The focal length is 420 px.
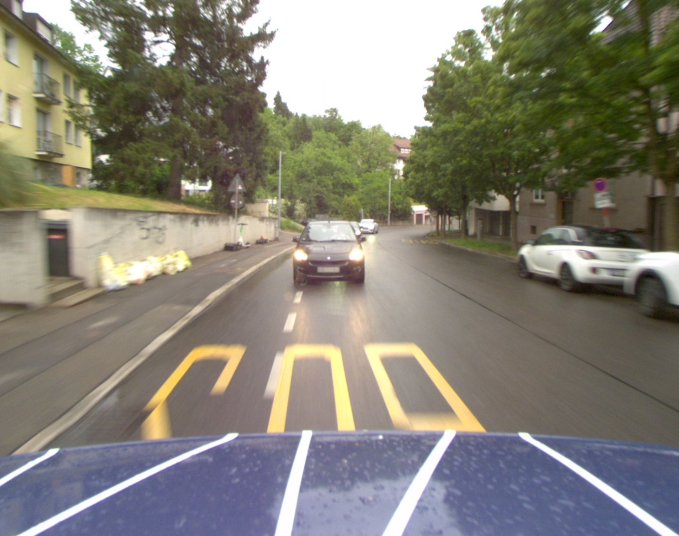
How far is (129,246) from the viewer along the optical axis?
9.19 metres

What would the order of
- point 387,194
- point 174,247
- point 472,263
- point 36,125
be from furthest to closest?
point 387,194 → point 36,125 → point 472,263 → point 174,247

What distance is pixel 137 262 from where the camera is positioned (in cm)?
959

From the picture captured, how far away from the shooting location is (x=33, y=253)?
5948mm

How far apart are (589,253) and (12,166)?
1232cm

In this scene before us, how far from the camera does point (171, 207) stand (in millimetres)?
17416

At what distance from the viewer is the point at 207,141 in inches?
876

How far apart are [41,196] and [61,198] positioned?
0.64 m

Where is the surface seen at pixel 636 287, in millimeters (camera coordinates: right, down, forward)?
(4828, 266, 7447)

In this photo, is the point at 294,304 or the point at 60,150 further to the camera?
the point at 60,150

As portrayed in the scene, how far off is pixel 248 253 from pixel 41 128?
14.0 meters

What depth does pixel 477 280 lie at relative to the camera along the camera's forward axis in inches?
453

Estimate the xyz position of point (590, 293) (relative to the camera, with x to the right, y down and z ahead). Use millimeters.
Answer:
(5809, 527, 10555)

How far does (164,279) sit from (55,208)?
10.3 ft

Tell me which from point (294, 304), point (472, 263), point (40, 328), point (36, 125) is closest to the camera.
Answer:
point (40, 328)

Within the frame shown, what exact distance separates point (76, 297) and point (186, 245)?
5.85 metres

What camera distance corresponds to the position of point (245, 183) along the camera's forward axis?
20159mm

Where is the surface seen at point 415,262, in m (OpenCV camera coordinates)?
(2.61, -0.27, 15.37)

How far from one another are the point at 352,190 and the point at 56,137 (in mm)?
49167

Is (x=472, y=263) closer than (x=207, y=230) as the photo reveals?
No

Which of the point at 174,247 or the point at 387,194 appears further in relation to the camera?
the point at 387,194

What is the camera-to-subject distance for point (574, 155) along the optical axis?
507 inches

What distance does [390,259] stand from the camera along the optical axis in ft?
53.2
